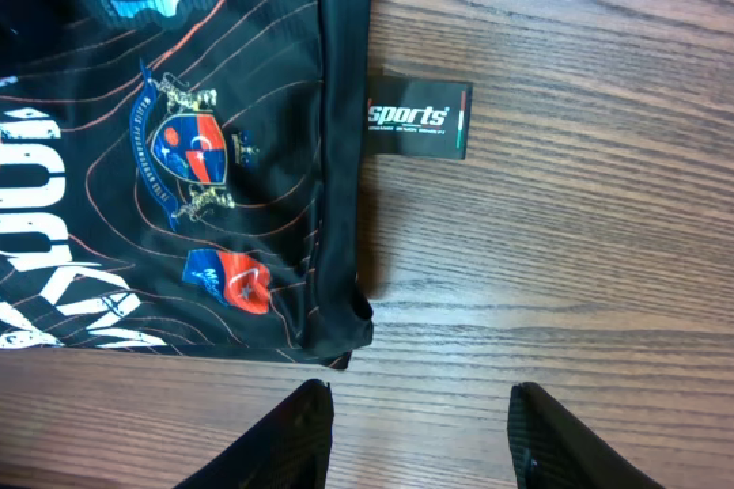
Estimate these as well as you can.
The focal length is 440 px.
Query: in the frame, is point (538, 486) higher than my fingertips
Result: no
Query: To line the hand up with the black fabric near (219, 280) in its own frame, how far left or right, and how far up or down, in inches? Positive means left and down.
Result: 3.3, 0.8
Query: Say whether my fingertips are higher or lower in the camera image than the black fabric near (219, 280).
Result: lower
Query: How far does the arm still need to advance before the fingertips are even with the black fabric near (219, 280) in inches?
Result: 3.5
